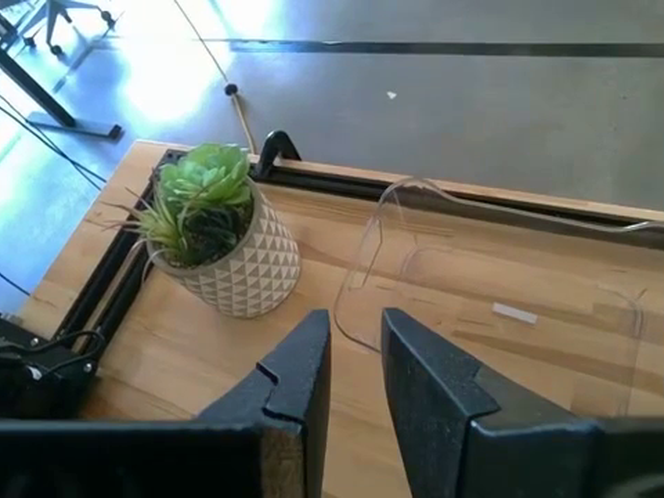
The distance from the camera to point [291, 39] is 231.9 cm.
The distance from the camera to point [126, 105] is 247.0 cm.
In camera coordinates, point [80, 68] has a depth of 284.4 cm.
Looking through the camera, point [104, 400] is about 52.7 cm away.
The z-distance from the camera to point [648, 352] is 40.4 cm.
Point [493, 403] appears at a camera distance of 6.3 cm.
The 3D distance between point [80, 68] and point [126, 105] comes to 71.2 cm.
